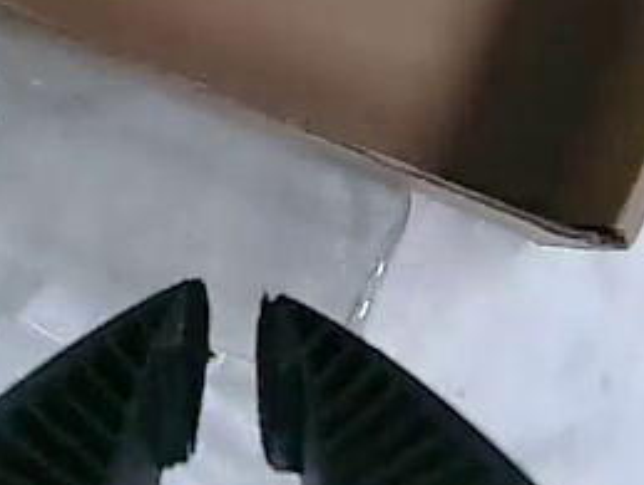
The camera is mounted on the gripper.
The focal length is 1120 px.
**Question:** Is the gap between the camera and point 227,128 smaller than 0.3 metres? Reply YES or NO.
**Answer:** YES

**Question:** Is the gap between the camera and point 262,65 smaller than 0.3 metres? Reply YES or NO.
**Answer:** YES

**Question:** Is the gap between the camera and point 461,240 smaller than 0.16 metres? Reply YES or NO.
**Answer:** NO

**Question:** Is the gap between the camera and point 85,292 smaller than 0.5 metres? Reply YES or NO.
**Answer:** YES

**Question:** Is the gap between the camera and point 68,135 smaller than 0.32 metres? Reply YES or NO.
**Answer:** YES

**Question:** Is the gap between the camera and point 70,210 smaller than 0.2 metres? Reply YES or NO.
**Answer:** NO

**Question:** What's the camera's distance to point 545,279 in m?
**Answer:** ~0.242 metres

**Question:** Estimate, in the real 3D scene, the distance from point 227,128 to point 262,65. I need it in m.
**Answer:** ~0.015 metres

